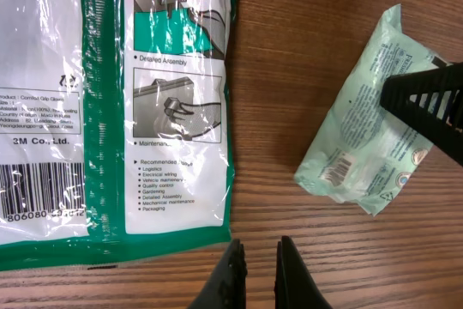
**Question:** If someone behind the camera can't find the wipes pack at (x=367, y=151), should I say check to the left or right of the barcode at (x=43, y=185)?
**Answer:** right

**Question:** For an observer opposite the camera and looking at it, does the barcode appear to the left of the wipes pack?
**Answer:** no

